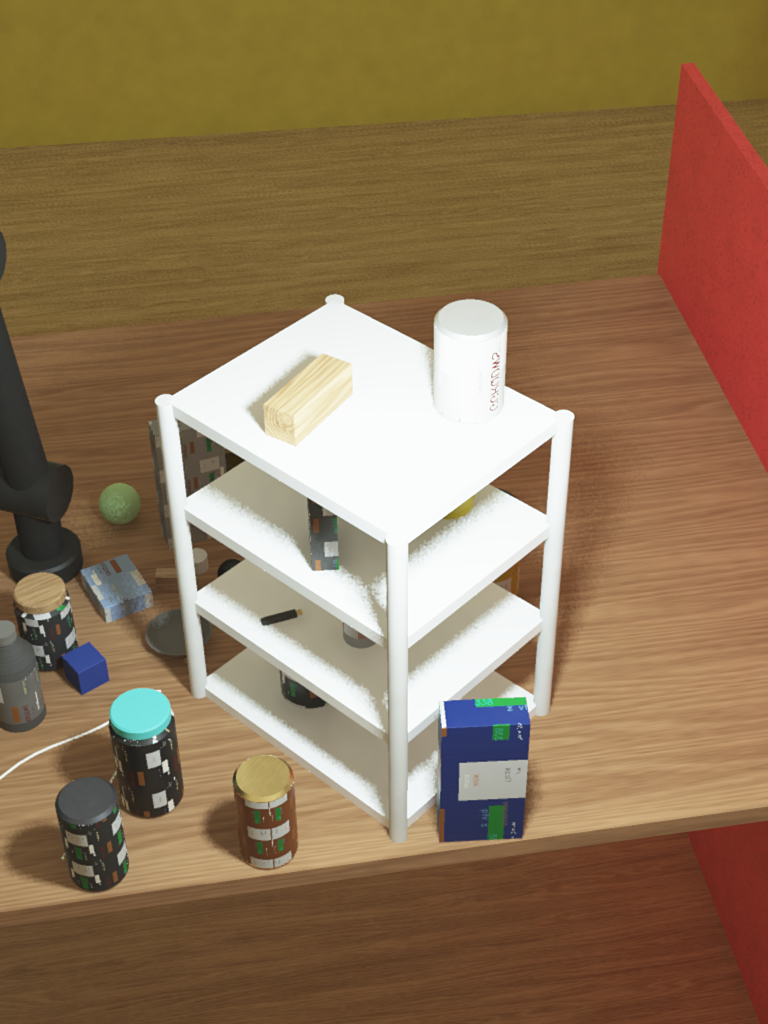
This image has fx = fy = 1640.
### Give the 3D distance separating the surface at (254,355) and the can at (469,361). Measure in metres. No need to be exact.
Straight line: 0.3 m.

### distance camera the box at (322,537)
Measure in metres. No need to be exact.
Its depth is about 1.7 m.

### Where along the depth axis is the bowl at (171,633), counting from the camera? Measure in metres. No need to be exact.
Maybe 2.1 m.

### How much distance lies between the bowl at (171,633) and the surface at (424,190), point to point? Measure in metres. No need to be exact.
Estimated: 2.9 m.

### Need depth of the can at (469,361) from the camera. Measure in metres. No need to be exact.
Maybe 1.6 m.

